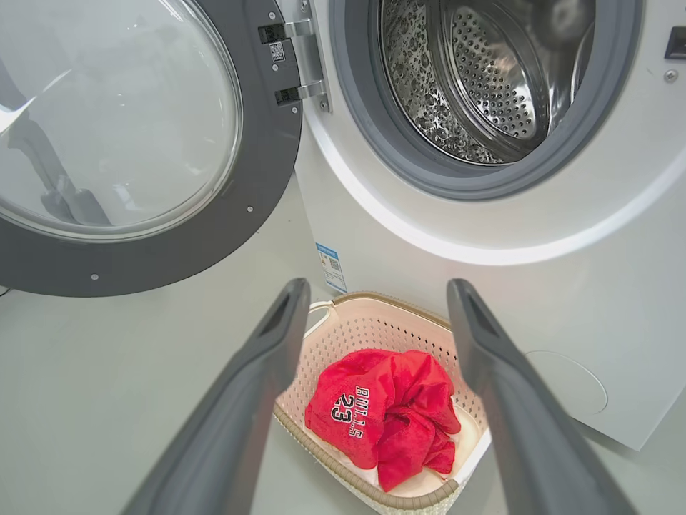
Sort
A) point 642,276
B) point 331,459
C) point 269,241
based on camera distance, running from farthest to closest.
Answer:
point 269,241 > point 331,459 > point 642,276

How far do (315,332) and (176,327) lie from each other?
43.3 cm

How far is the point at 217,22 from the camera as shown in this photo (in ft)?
1.278

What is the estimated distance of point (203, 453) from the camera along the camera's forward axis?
59 millimetres

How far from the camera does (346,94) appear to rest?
18.12 inches

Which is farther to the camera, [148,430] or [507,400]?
[148,430]

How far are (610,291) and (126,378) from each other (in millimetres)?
791

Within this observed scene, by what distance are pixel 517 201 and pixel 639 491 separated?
367mm

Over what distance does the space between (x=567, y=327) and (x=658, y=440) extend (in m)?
0.220

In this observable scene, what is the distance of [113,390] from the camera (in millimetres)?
647

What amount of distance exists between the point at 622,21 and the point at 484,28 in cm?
46.0

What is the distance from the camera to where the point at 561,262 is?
34.0 cm

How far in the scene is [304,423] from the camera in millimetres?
486

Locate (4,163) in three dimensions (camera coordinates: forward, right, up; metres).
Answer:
(0.324, -0.305, 0.085)

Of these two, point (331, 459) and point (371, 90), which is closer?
point (331, 459)

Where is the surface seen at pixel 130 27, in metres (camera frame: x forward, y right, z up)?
(0.336, -0.194, 0.209)

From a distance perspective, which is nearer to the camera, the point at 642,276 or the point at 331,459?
the point at 642,276

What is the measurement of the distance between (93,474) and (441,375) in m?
0.533

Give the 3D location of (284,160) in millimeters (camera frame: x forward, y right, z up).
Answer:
(493, -82, 131)

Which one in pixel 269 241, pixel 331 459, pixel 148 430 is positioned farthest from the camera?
pixel 269 241

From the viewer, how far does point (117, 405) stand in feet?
2.013

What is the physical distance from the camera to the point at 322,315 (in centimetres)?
63.9

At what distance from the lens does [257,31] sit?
16.66 inches
